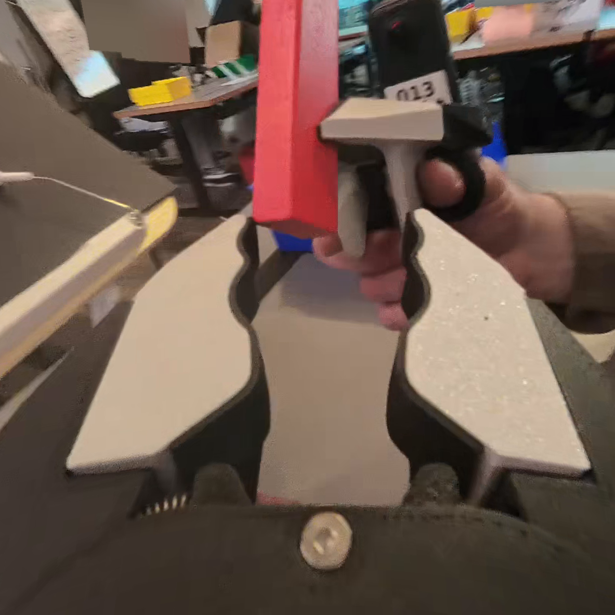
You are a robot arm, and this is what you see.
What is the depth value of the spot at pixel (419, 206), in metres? 0.176 metres
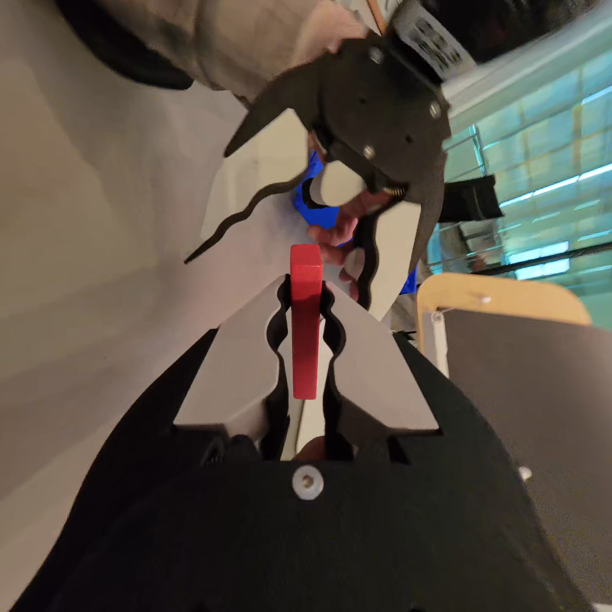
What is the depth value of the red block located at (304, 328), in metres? 0.134 metres
